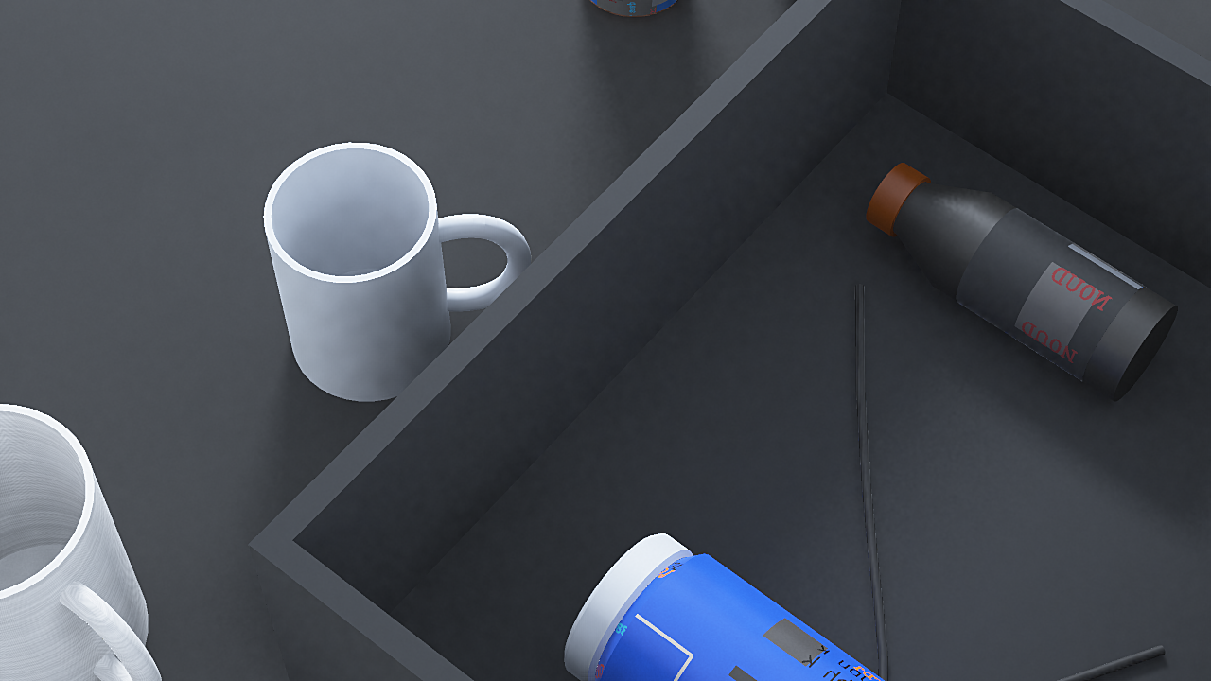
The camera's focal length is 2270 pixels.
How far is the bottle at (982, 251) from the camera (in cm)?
95.6
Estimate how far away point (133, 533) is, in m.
0.935
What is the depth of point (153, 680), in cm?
83.1
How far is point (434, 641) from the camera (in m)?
0.903
